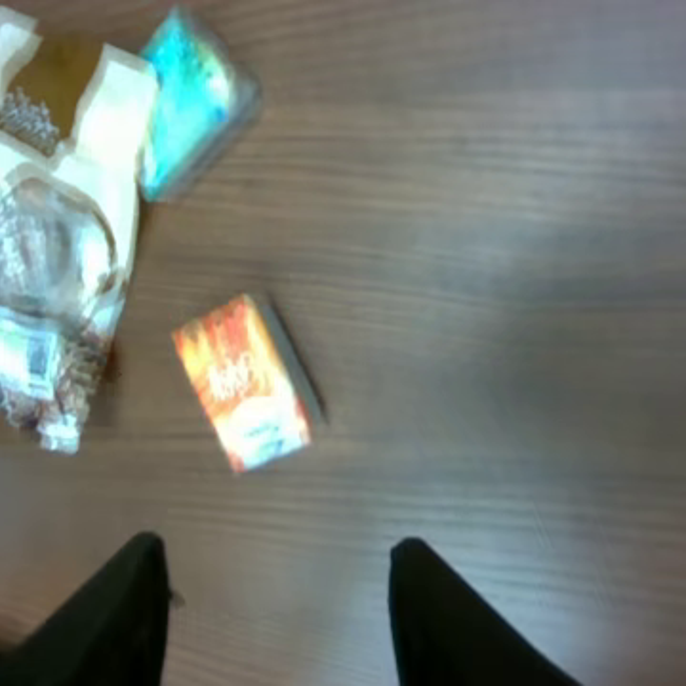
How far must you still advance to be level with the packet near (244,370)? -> 20.0 cm
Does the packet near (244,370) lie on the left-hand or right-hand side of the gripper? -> left
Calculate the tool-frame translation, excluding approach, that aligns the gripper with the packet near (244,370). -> left by 2.1 cm; down by 6.9 cm
